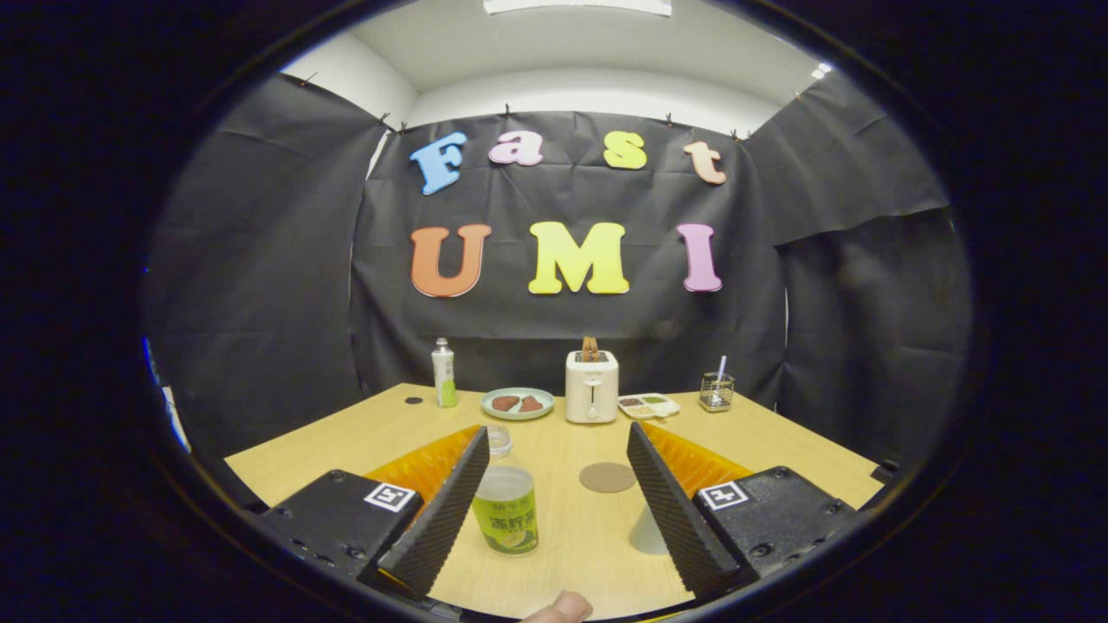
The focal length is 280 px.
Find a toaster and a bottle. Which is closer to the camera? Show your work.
Toaster: pixel (590, 375), depth ≈ 60.2 cm
Bottle: pixel (440, 356), depth ≈ 66.4 cm
Depths: 60.2 < 66.4
Answer: toaster
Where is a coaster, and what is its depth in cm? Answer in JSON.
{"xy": [606, 477], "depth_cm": 37.8}
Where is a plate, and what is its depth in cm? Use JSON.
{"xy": [521, 392], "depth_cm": 81.1}
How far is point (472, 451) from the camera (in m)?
0.111
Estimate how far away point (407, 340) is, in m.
0.870
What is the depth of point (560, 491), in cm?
34.0
